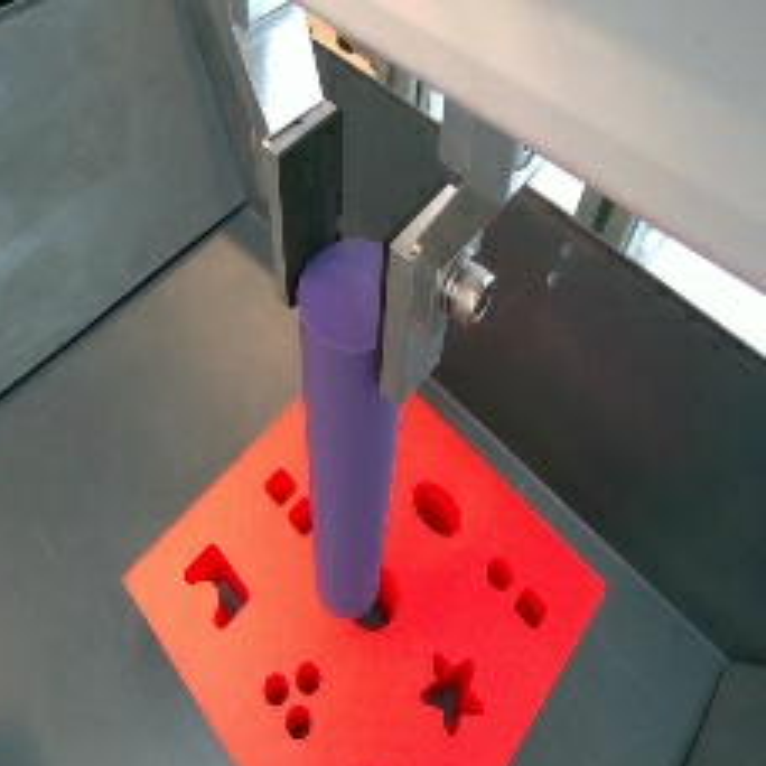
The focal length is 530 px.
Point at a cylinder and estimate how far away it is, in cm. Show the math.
Pixel: (351, 441)
Edges: (305, 432), (399, 426)
Size in the image = sqrt((399 - 305)**2 + (432 - 426)**2) = 94 px
Real size ~ 3.1 cm
Distance from the camera = focal length * real size / size in the image = 530 * 3.1 / 94 = 17.5 cm
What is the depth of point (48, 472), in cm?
44.0
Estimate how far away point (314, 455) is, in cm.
18.5
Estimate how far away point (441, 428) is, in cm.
39.8
